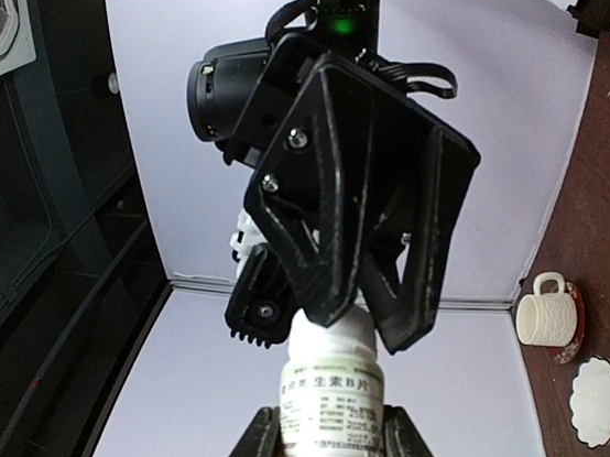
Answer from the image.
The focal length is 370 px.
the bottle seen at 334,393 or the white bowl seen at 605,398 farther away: white bowl
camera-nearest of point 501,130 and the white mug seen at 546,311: white mug seen at 546,311
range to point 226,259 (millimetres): 973
